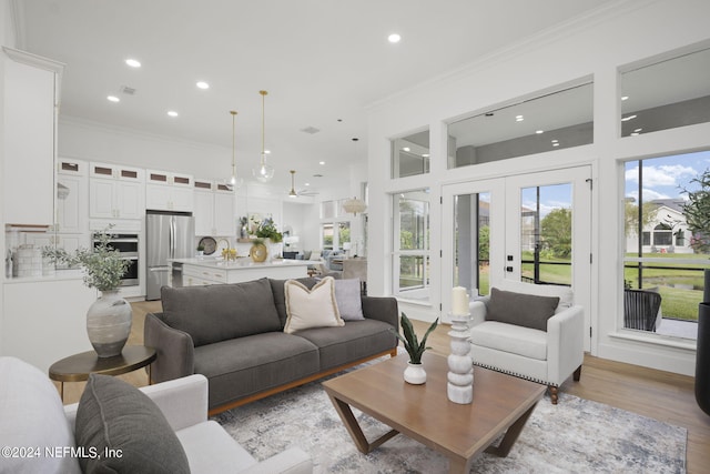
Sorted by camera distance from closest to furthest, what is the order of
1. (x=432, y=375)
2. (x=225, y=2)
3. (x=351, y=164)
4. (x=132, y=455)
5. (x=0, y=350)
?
(x=132, y=455), (x=432, y=375), (x=0, y=350), (x=225, y=2), (x=351, y=164)

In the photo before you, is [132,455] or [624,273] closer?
[132,455]

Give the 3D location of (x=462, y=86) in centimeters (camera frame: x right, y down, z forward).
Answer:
(142, -199, 459)

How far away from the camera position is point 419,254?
17.2 ft

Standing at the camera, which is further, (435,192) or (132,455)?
(435,192)

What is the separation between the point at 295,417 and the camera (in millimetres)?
2279

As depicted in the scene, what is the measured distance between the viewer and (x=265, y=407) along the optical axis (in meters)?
2.42

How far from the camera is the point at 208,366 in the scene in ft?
6.85

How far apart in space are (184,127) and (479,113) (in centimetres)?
536

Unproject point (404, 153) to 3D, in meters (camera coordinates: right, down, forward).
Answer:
(0.78, -1.31, 5.48)

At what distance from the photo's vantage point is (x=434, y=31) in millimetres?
3736

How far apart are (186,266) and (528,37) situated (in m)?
5.38

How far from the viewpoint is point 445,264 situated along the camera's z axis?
4.79 metres

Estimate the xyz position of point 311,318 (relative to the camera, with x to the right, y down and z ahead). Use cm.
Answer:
(-37, 67, 290)

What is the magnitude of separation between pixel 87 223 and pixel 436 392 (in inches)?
268

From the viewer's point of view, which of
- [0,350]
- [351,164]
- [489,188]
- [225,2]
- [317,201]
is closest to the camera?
[0,350]

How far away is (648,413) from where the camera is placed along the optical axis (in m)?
2.37

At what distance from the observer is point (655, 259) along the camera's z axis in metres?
3.30

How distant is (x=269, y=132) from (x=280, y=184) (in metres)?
4.88

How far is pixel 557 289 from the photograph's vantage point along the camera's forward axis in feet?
10.0

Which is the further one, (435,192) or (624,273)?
(435,192)

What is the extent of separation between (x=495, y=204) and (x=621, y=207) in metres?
1.28

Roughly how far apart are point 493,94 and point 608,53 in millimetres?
1176
